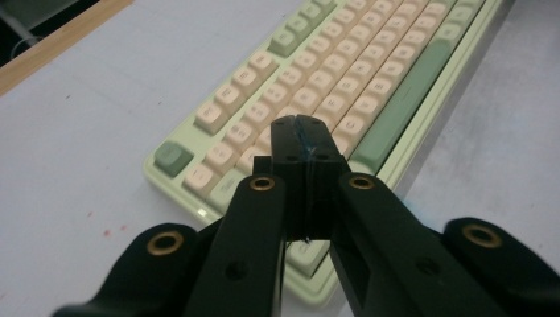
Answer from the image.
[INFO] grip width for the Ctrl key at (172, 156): 2.0 cm
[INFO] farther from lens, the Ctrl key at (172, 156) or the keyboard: The keyboard
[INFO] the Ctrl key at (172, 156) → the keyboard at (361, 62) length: 14.5 cm
